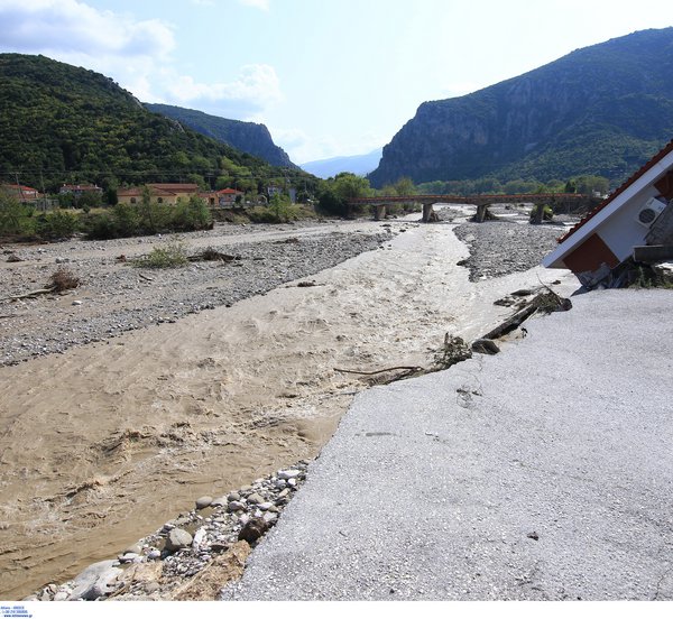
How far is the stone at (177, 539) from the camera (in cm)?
471.5
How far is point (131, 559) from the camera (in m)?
4.773
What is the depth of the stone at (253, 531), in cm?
428.1
